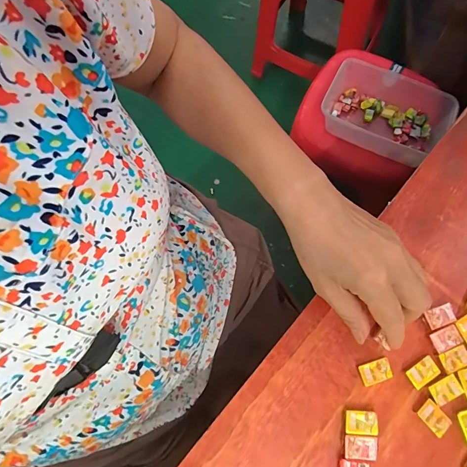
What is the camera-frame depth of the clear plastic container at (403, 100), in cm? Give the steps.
Edges: (328, 88), (443, 136)
Actual size across the line of sight ≈ 25.1 cm
Size in the image = √((443 - 328)² + (136 - 88)²) = 125 px
Focal length ≈ 340 px
Depth = focal length · actual size / size in the image = 340 · 25.1 / 125 = 68.3 cm
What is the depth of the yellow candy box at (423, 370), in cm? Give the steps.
Edges: (410, 382), (436, 363)
Actual size across the line of sight ≈ 2.7 cm
Size in the image = √((436 - 410)² + (382 - 363)²) = 32 px
Depth = focal length · actual size / size in the image = 340 · 2.7 / 32 = 28.7 cm
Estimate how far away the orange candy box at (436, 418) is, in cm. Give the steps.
Edges: (422, 405), (446, 431)
Actual size across the line of sight ≈ 2.9 cm
Size in the image = √((446 - 422)² + (431 - 405)²) = 35 px
Depth = focal length · actual size / size in the image = 340 · 2.9 / 35 = 28.2 cm
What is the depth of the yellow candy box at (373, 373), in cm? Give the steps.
Edges: (360, 377), (390, 367)
Actual size across the line of sight ≈ 2.6 cm
Size in the image = √((390 - 360)² + (377 - 367)²) = 32 px
Depth = focal length · actual size / size in the image = 340 · 2.6 / 32 = 27.6 cm
